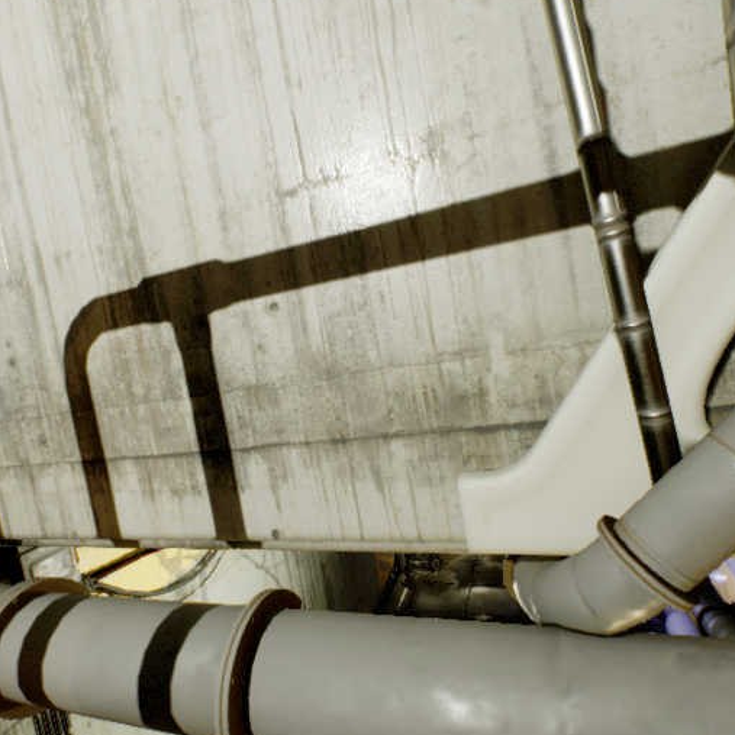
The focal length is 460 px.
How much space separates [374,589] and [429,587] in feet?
8.88

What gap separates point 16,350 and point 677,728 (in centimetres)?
339

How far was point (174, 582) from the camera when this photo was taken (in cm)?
613

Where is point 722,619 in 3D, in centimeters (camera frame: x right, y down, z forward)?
(569, 407, 767)

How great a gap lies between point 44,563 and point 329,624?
4.09 m

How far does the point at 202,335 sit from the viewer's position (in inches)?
87.5

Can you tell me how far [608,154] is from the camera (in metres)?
1.50

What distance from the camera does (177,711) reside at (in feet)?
5.77

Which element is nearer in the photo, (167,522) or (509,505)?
(509,505)

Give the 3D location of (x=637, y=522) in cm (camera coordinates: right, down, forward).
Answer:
(81, 47, 143)

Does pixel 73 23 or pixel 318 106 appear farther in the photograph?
pixel 73 23

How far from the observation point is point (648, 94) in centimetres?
157

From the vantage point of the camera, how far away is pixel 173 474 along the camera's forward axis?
238 cm

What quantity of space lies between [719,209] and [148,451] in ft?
8.53

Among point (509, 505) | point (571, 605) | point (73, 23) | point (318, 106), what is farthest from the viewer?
point (73, 23)

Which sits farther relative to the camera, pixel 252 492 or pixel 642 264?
pixel 252 492

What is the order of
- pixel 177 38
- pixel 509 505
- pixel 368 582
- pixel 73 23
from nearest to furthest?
pixel 509 505 < pixel 177 38 < pixel 73 23 < pixel 368 582

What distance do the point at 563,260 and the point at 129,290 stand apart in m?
2.02

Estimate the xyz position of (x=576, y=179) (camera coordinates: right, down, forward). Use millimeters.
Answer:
(721, -652, 1657)

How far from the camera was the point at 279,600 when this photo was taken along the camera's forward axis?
6.50 ft

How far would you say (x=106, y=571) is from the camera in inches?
198

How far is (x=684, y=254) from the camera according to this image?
4.93ft

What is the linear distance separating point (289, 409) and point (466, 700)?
127 cm
